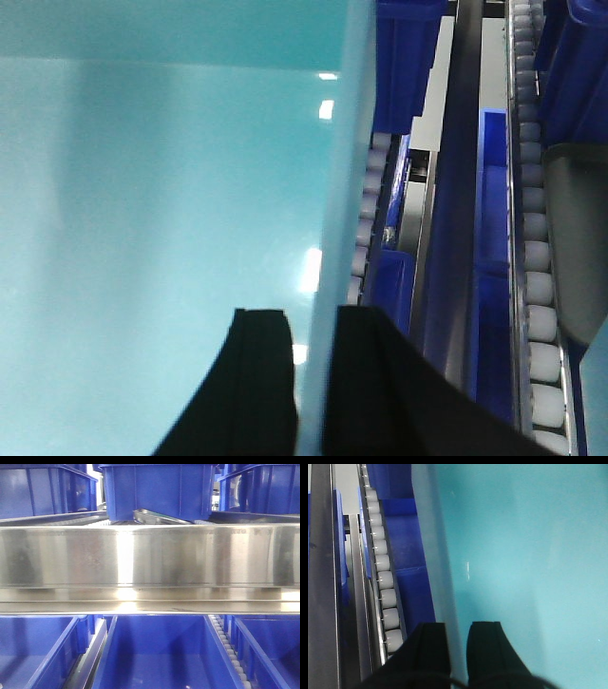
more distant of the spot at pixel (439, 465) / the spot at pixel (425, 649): the spot at pixel (439, 465)
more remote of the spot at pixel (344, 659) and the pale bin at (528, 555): the spot at pixel (344, 659)
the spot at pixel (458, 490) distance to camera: 21.5 centimetres
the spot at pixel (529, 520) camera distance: 21.0 centimetres
